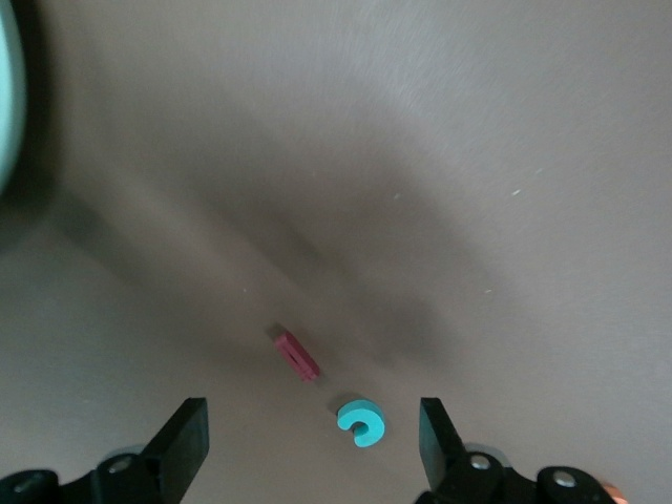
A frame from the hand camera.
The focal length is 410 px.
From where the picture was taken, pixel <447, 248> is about 186 mm away.
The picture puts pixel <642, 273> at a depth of 185 mm.
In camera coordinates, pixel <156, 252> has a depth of 194 mm.
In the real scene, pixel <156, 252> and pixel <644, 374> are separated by 247 mm, point to point.
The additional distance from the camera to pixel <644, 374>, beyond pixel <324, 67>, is 37 mm.
